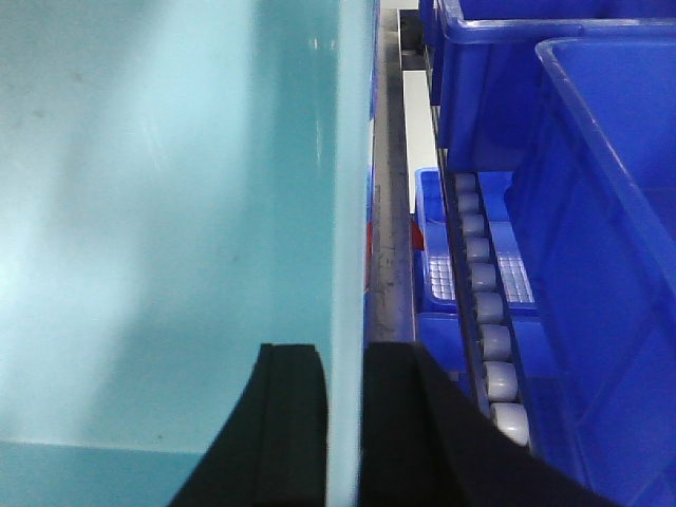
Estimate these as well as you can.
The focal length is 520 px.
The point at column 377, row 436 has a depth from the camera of 86 mm.
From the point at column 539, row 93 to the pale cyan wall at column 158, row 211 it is 375 mm.
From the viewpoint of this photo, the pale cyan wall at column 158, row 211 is 221 mm away.
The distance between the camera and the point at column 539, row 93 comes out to 467 mm.
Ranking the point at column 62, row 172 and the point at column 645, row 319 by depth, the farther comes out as the point at column 645, row 319.
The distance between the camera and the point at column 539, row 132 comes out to 471 mm.
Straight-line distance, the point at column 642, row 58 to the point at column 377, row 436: 507 mm.
